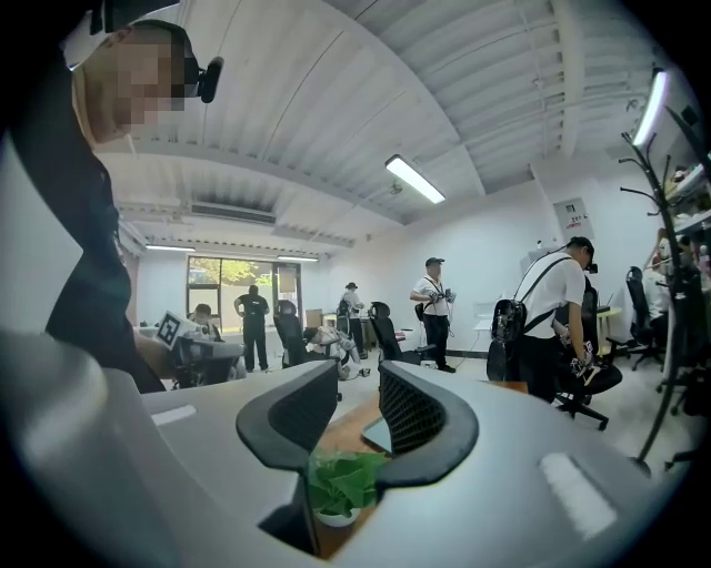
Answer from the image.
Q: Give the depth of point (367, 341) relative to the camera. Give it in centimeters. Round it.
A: approx. 362 cm
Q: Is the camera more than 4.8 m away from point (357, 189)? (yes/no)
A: no
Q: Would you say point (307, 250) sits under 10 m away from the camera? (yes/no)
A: yes
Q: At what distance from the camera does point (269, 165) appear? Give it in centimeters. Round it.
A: approx. 168 cm
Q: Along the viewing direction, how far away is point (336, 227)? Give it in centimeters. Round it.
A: approx. 386 cm
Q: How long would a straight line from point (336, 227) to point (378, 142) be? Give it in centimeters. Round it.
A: approx. 240 cm
